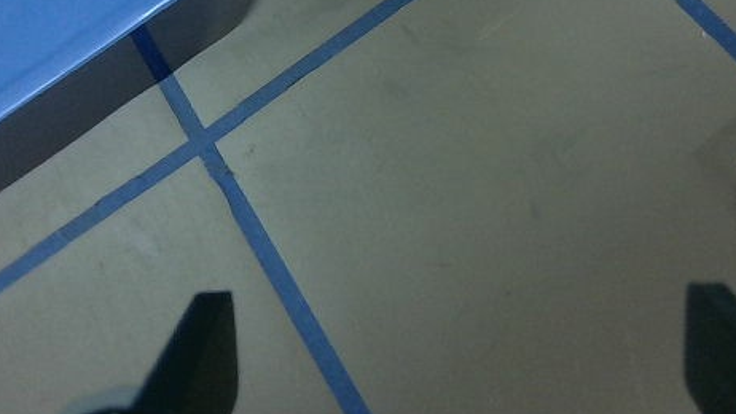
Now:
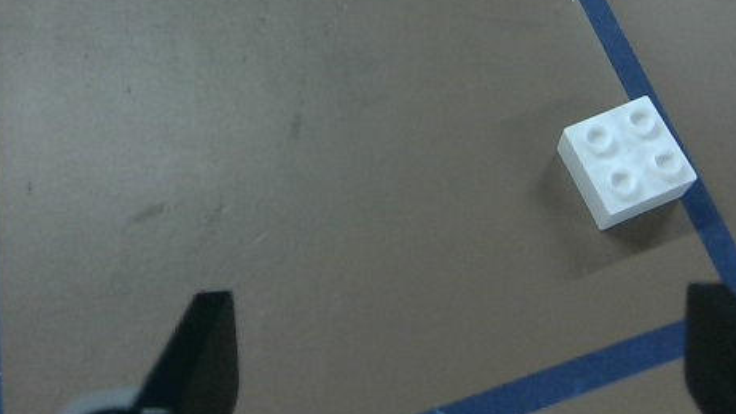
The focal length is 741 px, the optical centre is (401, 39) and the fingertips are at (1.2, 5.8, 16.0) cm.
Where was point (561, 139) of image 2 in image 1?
out of view
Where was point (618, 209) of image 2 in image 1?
out of view
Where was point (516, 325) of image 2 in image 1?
out of view
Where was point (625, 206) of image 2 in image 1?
out of view
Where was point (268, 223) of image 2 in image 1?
[549, 292]
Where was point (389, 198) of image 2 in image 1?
[631, 243]
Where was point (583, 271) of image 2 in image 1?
out of view
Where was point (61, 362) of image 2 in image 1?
out of view
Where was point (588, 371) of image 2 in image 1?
out of view
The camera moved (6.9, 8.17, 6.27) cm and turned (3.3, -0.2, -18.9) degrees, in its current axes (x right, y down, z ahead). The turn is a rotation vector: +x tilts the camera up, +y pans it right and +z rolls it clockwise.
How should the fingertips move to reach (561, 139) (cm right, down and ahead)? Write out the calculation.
Match in image 1: out of view, so can't triangulate
Estimated depth ≈ 25.5 cm
Right of the camera = (x − centre x) × depth / focal length = (561 − 401) × 25.5 / 741 = 5.5 cm
Down from the camera = (y − centre y) × depth / focal length = (139 − 39) × 25.5 / 741 = 3.4 cm
Offset = (right, down, depth) − fingertips = (5.5, 3.4, 25.5) − (1.2, 5.8, 16.0) = (4.3, -2.4, 9.5) cm
Is that point where the fingertips would close? no
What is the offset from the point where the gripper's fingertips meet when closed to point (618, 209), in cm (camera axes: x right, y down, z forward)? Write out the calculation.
Match in image 1: out of view, so can't triangulate
Estimated depth ≈ 23.3 cm
Right of the camera = (x − centre x) × depth / focal length = (618 − 401) × 23.3 / 741 = 6.8 cm
Down from the camera = (y − centre y) × depth / focal length = (209 − 39) × 23.3 / 741 = 5.3 cm
Offset = (right, down, depth) − fingertips = (6.8, 5.3, 23.3) − (1.2, 5.8, 16.0) = (5.6, -0.5, 7.3) cm
Is that point where the fingertips would close? no
